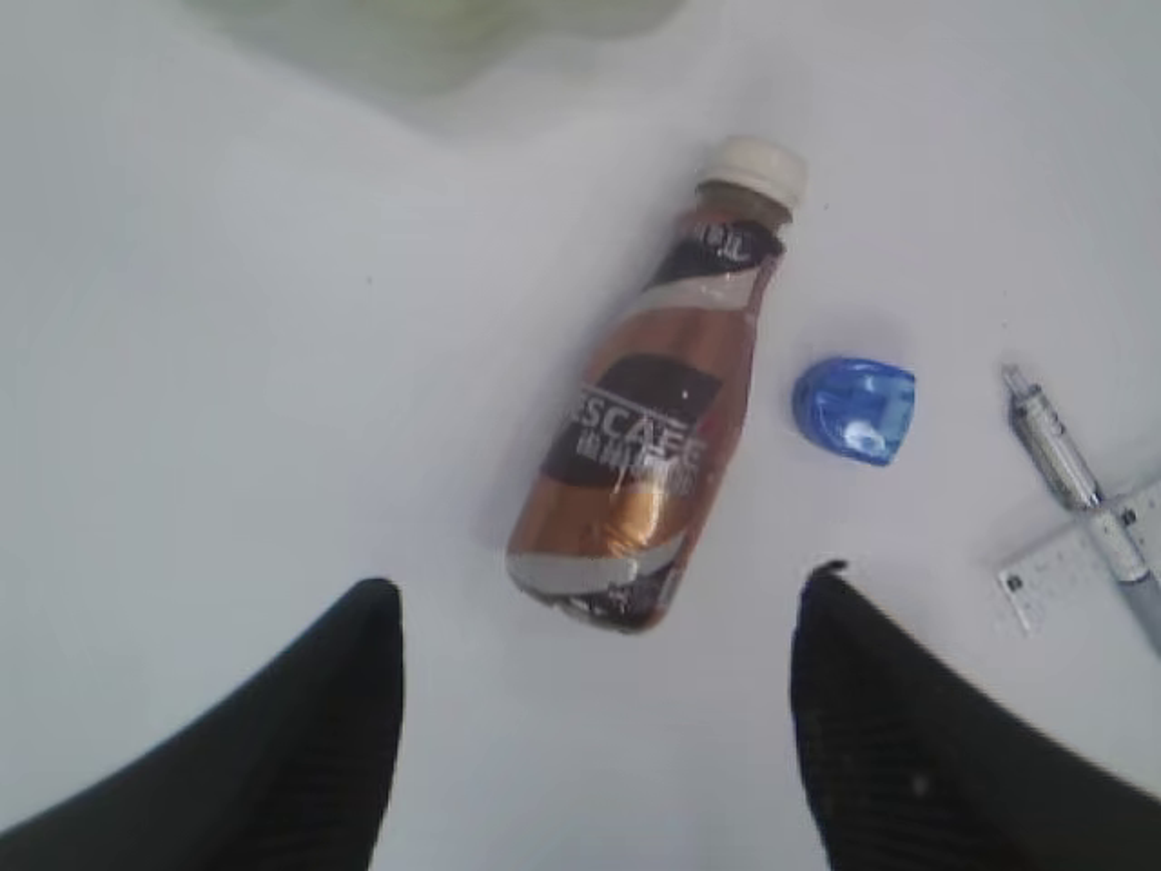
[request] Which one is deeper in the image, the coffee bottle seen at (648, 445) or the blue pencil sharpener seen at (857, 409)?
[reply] The blue pencil sharpener lies farther out.
